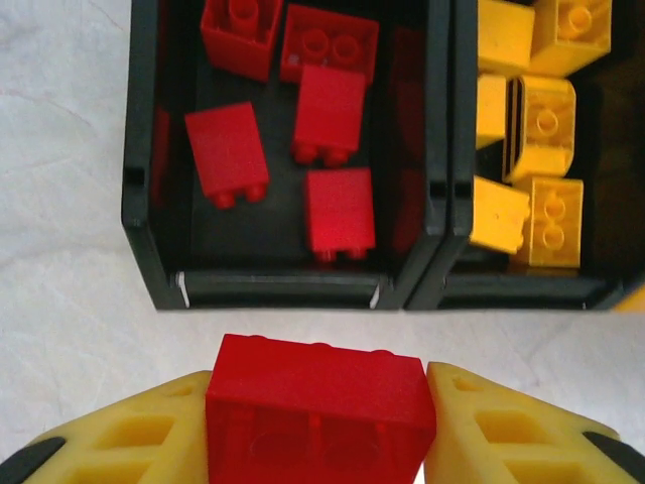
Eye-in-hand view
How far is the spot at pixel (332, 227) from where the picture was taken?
19 centimeters.
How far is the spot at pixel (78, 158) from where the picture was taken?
21 centimeters.
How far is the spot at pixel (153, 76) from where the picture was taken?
14 centimeters.
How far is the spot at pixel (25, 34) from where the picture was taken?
21 centimeters.
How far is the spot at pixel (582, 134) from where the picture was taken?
23 centimeters.
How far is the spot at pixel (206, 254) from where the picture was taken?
22 centimeters.
